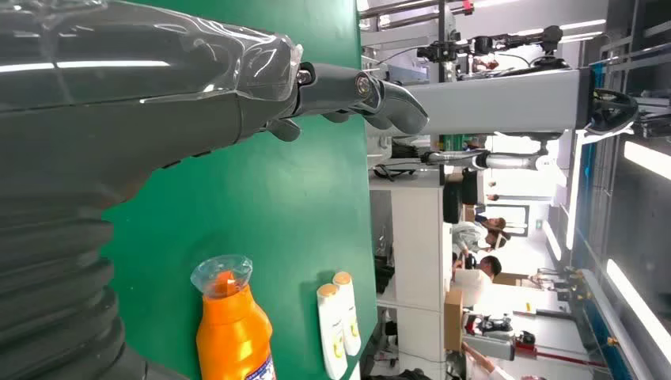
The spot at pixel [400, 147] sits 229 cm from the camera.
